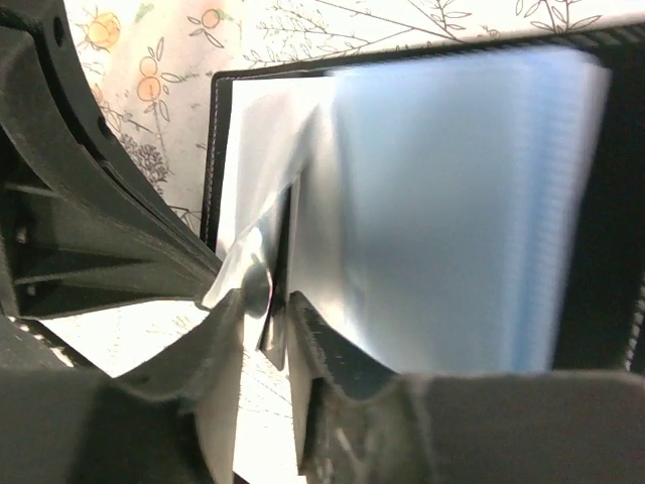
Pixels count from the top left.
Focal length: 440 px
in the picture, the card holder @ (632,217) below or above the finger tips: above
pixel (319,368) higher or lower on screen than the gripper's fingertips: lower
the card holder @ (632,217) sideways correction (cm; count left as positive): -12
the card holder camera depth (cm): 14
